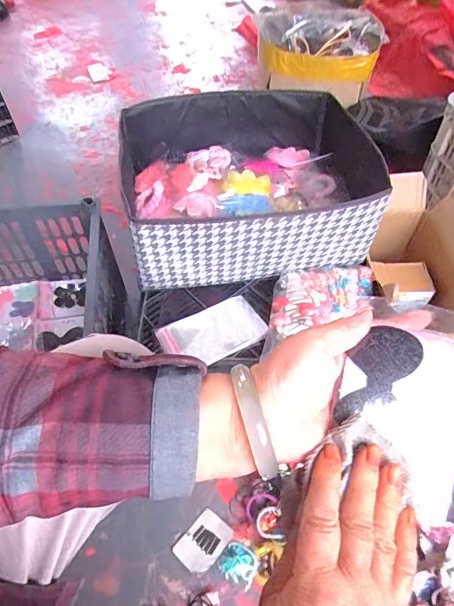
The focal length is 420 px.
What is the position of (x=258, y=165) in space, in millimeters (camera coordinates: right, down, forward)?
(63, -272, 839)

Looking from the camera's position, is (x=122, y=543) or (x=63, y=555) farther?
(x=122, y=543)

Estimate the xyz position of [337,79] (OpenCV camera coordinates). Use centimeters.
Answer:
(29.7, -60.0, 113.7)

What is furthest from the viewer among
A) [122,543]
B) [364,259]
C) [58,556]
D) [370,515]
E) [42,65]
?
[42,65]

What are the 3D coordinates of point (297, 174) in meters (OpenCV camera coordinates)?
(0.143, -0.261, 0.856)

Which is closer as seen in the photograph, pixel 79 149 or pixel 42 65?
pixel 79 149

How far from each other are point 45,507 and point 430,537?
0.637 m

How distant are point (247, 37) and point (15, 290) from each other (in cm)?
143.8

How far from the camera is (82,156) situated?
133.0 cm

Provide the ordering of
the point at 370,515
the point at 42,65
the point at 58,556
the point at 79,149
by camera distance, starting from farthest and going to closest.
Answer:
1. the point at 42,65
2. the point at 79,149
3. the point at 58,556
4. the point at 370,515

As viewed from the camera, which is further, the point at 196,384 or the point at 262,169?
the point at 262,169

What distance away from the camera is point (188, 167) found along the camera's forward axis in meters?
0.796

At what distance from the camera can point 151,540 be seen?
0.693 metres

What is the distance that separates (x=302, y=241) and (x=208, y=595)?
0.564m

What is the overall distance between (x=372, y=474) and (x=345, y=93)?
45.59 inches

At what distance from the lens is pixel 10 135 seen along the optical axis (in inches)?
53.15

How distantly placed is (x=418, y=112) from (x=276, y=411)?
46.51 inches

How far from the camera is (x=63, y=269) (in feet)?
2.958

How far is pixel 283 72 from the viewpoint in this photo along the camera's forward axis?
1.156 m

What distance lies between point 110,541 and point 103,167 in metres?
1.009

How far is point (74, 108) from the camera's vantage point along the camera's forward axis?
1.512 m

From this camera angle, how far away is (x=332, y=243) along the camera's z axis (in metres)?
0.702

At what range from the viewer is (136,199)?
801mm
